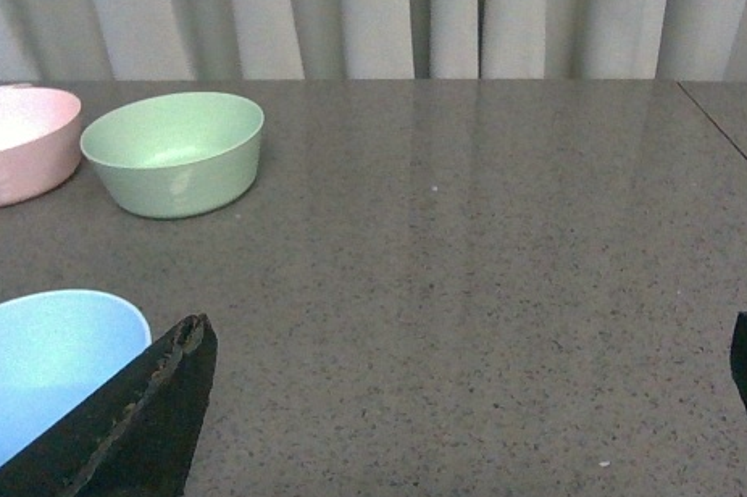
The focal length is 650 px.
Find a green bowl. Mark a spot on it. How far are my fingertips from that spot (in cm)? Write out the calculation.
Where the fingertips would meet: pixel (454, 328), depth ≈ 10.0 cm
Green bowl: pixel (157, 176), depth ≈ 38.4 cm
Ahead = object depth - fingertip depth = 38.4 - 10.0 = 28.4 cm
Right of the fingertips ≈ -15.6 cm
Down from the fingertips ≈ -2.7 cm
Straight-line distance = sqrt(ahead^2 + right^2 + down^2) = sqrt(28.4^2 + (-15.6)^2 + (-2.7)^2) = 32.5 cm
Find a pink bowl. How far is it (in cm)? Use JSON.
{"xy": [7, 163], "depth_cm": 40.9}
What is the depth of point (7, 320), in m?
0.223
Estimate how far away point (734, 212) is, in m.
0.414
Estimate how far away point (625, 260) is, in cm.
37.0
